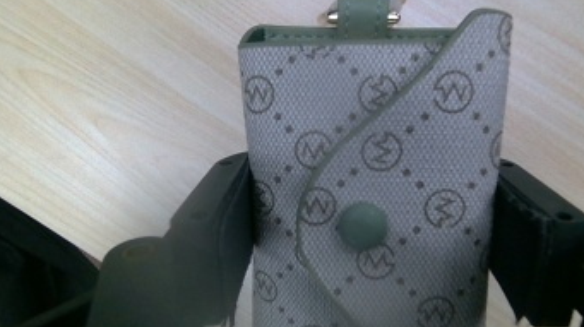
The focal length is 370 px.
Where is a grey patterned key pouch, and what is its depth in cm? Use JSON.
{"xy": [375, 98], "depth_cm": 6.9}
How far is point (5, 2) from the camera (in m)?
0.177
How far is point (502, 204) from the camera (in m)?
0.077
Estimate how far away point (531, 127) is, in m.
0.170
